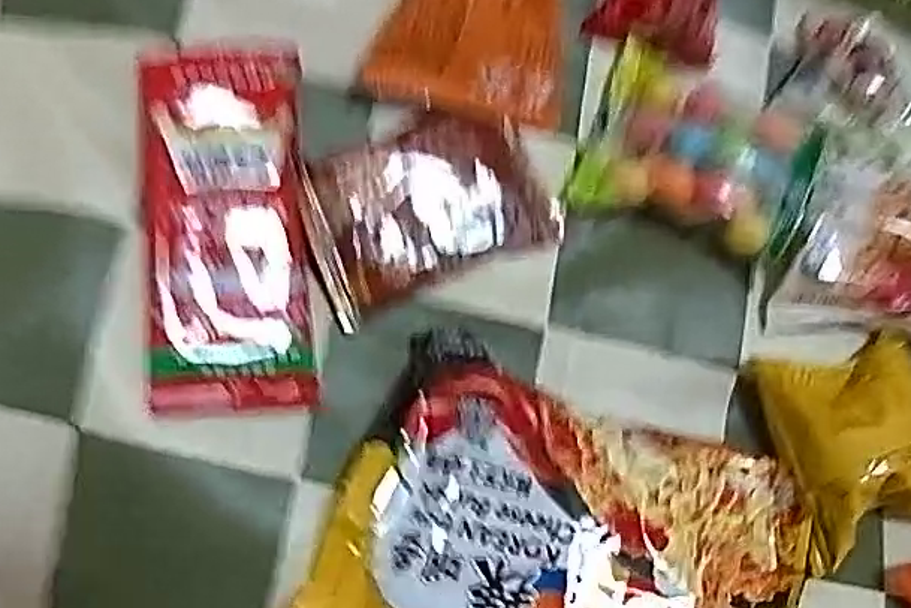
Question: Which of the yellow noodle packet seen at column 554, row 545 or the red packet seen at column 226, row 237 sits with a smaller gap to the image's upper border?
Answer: the red packet

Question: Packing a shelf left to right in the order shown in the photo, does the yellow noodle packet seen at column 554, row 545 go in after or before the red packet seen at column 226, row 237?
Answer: after

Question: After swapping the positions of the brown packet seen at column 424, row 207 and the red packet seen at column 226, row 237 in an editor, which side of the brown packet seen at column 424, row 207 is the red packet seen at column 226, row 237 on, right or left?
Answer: right

